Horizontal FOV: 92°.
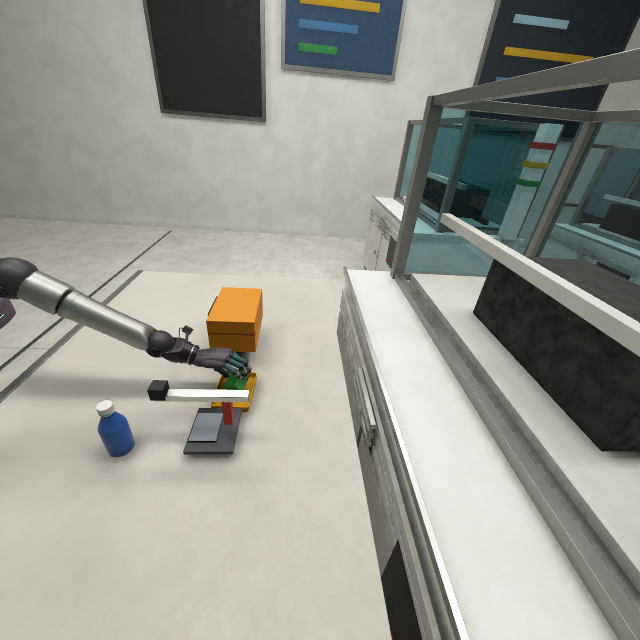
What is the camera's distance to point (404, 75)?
161.15 inches

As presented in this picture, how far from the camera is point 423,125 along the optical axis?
1.28 m

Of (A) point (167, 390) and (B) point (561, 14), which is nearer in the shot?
(A) point (167, 390)

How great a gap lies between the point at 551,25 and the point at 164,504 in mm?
6125

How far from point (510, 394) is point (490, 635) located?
0.55 metres

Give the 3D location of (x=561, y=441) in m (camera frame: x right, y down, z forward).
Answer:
(0.583, 0.293, 0.741)

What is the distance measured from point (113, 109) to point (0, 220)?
8.165 feet

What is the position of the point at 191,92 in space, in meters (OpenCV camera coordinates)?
(-1.684, -2.981, 4.023)

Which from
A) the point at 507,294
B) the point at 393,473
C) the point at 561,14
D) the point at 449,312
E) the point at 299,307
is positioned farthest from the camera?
the point at 561,14

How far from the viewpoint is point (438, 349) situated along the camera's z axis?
1107mm

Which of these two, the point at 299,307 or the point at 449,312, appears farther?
the point at 299,307

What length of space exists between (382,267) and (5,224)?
17.983 ft

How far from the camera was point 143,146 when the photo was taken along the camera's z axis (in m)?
4.36

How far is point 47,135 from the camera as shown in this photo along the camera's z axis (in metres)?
4.22

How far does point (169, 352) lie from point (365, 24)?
482.8cm

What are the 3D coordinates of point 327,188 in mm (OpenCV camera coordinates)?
(117, -2050, 4787)

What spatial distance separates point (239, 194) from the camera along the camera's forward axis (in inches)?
187.49

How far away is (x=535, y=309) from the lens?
0.94m

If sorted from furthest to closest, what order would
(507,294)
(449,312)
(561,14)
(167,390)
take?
(561,14), (449,312), (507,294), (167,390)

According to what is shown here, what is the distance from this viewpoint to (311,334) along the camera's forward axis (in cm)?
125.5

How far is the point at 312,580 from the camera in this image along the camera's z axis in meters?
0.57

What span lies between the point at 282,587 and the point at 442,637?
0.972 ft

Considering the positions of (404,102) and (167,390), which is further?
(404,102)
